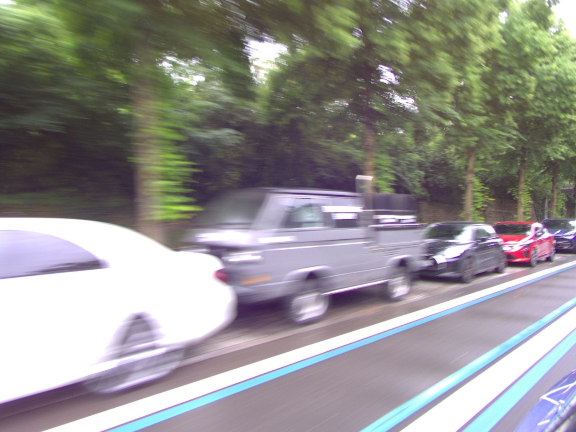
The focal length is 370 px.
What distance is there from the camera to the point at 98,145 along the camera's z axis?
11.7m

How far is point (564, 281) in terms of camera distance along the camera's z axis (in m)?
9.41

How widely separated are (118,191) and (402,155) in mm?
17516

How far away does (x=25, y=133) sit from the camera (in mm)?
10395

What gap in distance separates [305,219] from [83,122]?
33.0 ft

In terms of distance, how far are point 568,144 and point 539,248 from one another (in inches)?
609

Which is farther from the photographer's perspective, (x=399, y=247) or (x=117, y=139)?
(x=117, y=139)

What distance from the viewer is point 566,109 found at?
53.2 feet

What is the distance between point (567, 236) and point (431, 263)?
12.3 m

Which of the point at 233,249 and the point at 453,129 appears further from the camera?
the point at 453,129

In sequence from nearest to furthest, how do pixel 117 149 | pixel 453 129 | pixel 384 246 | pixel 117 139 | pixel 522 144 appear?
pixel 384 246 → pixel 117 139 → pixel 117 149 → pixel 453 129 → pixel 522 144

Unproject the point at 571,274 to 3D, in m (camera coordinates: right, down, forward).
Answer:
(7.62, 1.51, 10.76)

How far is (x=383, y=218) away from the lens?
22.3 feet

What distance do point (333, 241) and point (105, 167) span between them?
10.9 meters

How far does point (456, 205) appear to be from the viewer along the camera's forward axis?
30.2 meters

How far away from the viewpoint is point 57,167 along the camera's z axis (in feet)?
38.7

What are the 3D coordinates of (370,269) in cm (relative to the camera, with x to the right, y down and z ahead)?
(135, 84, 627)

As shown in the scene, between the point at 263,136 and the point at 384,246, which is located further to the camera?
the point at 263,136

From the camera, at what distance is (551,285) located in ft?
29.2

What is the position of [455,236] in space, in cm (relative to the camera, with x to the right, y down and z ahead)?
(480, 56, 1123)

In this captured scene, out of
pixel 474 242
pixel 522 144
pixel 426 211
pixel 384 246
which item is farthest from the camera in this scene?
pixel 426 211

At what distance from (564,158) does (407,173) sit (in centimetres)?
1253

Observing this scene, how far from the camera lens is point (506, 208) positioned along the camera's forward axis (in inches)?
1505
